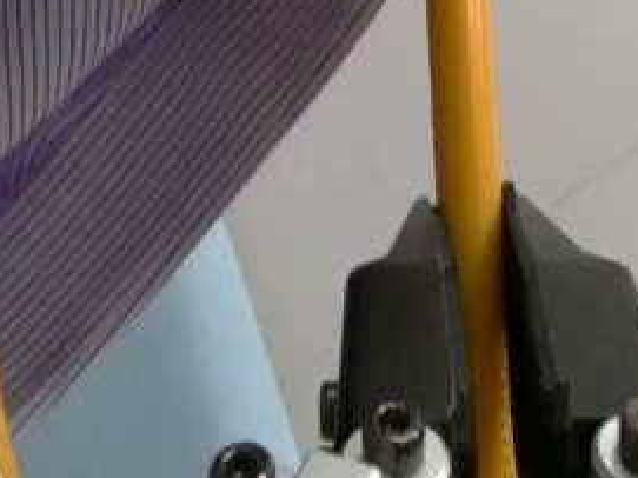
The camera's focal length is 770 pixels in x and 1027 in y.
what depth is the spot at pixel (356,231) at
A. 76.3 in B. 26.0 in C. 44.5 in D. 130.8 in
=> B
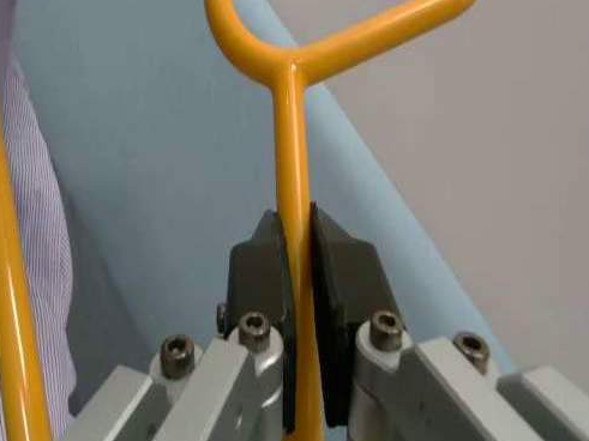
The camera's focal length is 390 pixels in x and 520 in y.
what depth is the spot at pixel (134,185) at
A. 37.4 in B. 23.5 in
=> B
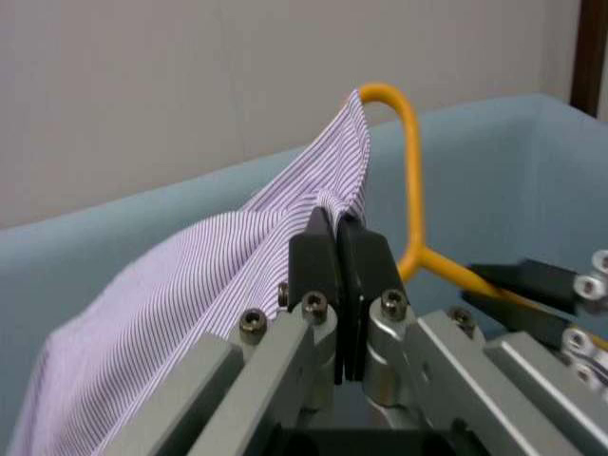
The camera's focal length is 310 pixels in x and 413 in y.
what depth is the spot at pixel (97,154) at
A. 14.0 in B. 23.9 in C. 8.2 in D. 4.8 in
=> B
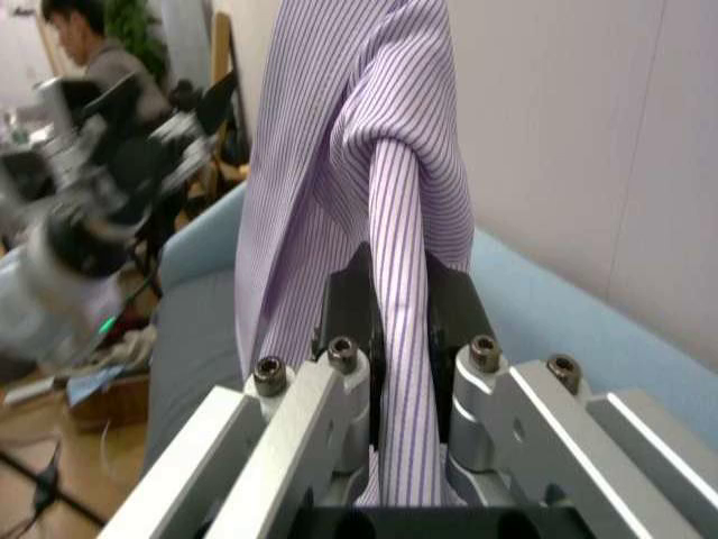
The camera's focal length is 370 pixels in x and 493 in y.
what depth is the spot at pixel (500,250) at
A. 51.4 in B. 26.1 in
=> B
